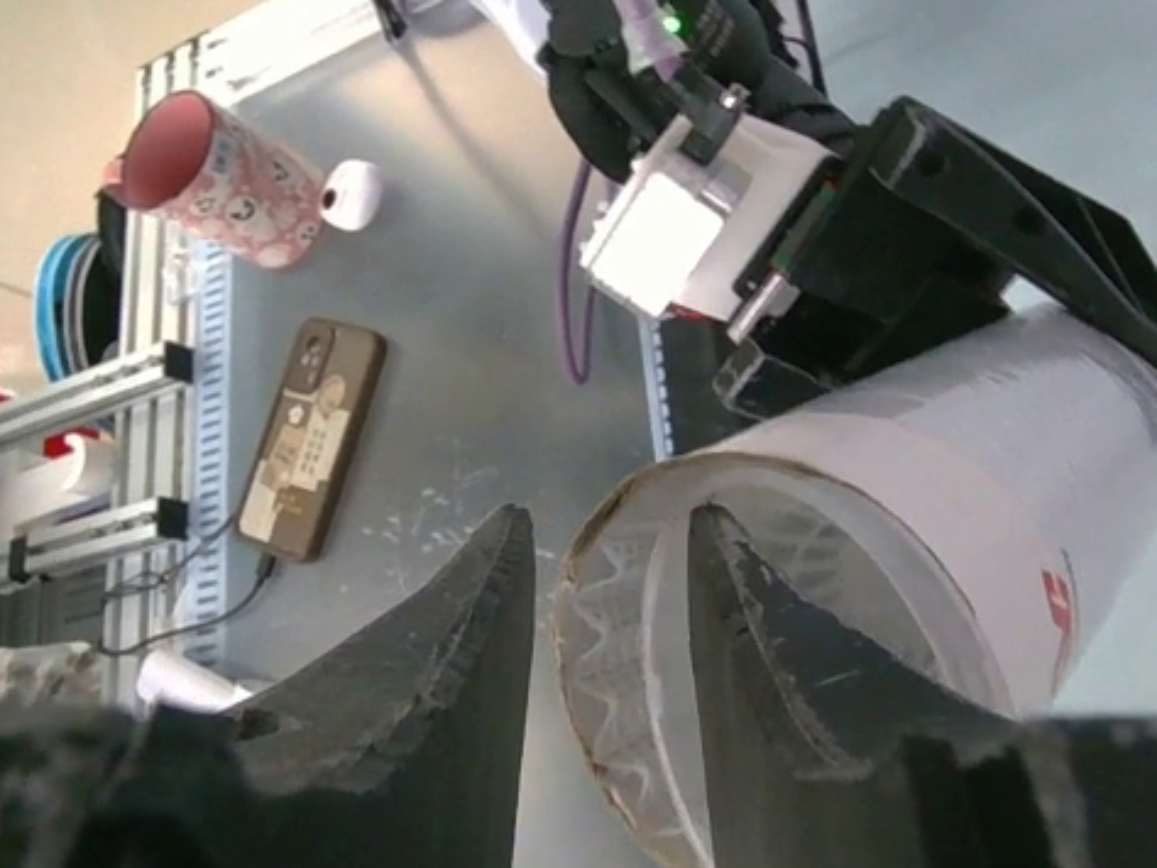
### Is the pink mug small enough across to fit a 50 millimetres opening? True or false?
false

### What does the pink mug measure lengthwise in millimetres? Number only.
137

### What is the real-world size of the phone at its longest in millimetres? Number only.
162

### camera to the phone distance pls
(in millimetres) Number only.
727

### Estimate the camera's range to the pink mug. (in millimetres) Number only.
685

